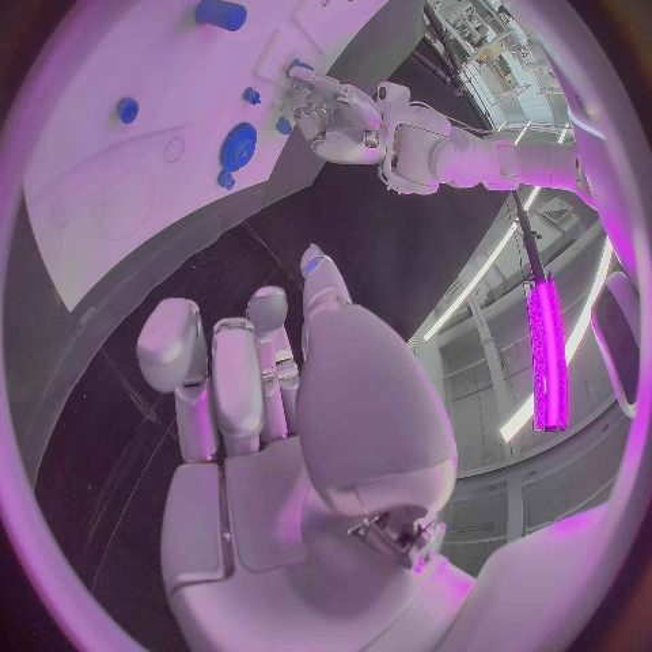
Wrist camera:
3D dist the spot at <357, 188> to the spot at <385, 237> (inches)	11.4
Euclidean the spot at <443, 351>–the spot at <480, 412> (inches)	41.8
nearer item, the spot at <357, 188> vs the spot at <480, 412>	spot at <357, 188>
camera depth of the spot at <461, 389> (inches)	86.8
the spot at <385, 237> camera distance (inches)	40.8
